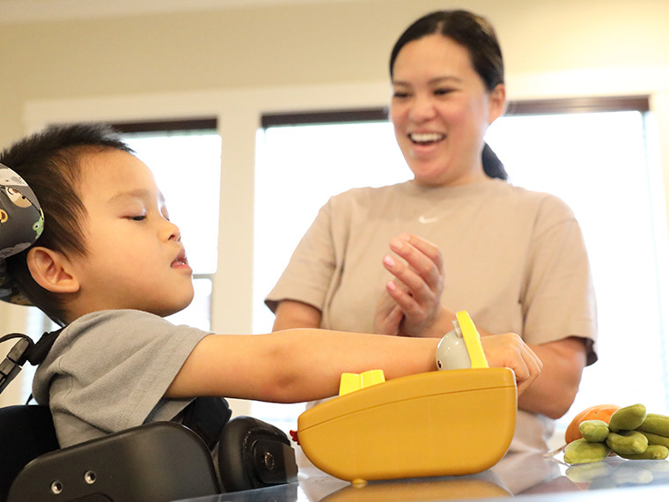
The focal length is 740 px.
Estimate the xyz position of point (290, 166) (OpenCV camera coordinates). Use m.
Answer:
(-0.24, -0.47, 4.03)

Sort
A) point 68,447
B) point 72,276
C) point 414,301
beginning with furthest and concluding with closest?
point 414,301, point 72,276, point 68,447

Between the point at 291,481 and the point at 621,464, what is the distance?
0.32 metres

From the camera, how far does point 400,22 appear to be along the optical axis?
406 centimetres

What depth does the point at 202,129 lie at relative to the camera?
412 centimetres

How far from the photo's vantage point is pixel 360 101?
3937mm

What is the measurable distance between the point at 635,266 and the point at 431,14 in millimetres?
2590

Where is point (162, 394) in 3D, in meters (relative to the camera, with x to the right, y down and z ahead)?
(-0.18, 0.15, 0.75)

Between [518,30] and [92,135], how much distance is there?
339 centimetres

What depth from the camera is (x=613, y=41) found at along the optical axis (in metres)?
3.93

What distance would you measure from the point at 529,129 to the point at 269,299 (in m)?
2.83

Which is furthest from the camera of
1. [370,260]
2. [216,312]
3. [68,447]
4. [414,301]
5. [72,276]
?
[216,312]

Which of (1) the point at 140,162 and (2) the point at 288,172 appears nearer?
(1) the point at 140,162

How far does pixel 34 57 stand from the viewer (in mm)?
4276

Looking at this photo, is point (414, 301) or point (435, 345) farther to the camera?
point (414, 301)

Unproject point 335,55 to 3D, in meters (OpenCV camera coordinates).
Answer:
(0.01, -1.08, 4.06)

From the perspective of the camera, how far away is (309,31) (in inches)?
162

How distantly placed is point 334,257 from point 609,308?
260 centimetres

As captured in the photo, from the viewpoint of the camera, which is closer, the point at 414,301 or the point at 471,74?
the point at 414,301

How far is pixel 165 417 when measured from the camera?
0.79 meters

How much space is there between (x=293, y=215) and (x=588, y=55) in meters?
1.78

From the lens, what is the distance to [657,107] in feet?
12.4

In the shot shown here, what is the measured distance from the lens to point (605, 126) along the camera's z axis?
3.88 m
